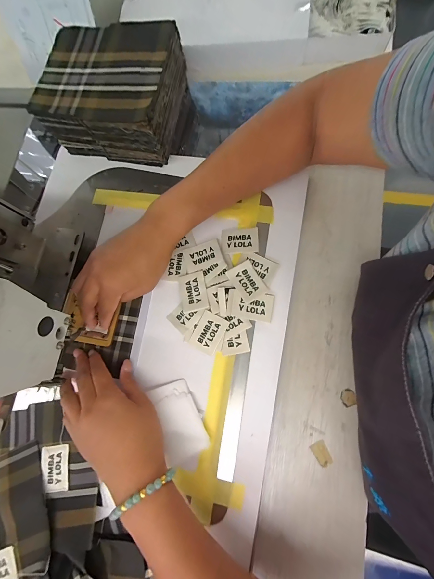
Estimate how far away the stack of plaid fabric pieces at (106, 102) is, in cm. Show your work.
Endpoints: (31, 95), (184, 95)
Physical size ≈ 21.6 cm
Size in the image = 184 − 31 = 153 px
Focal length ≈ 250 px
Depth = focal length × physical size ÷ size in the image = 250 × 21.6 ÷ 153 = 35.3 cm
